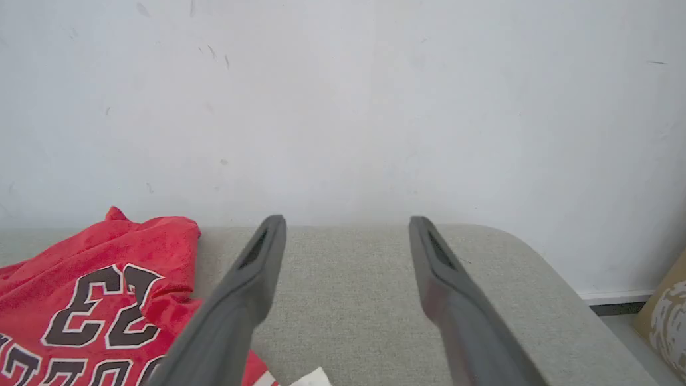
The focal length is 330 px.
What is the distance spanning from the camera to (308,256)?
385mm

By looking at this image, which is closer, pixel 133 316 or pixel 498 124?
pixel 133 316

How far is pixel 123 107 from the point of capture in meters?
0.468

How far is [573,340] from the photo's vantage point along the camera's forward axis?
1.012 feet

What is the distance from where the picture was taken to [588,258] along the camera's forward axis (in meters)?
0.675

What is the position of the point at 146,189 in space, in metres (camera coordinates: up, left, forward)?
(0.006, 0.323, 0.539)

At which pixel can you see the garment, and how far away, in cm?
(58, 317), 27.4 cm

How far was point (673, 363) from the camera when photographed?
62.8cm

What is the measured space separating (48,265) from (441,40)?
0.529 m

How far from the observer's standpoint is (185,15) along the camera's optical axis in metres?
0.412

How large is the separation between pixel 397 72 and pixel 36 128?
539 mm

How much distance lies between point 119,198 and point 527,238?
0.744 meters

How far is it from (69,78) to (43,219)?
273mm

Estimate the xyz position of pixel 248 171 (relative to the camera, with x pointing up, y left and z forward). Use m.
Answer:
(0.035, 0.153, 0.533)

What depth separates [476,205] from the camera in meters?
0.594

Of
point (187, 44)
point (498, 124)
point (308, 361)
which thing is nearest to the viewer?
point (308, 361)

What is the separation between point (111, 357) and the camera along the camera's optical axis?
25.0 centimetres

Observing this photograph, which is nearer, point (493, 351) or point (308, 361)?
point (493, 351)
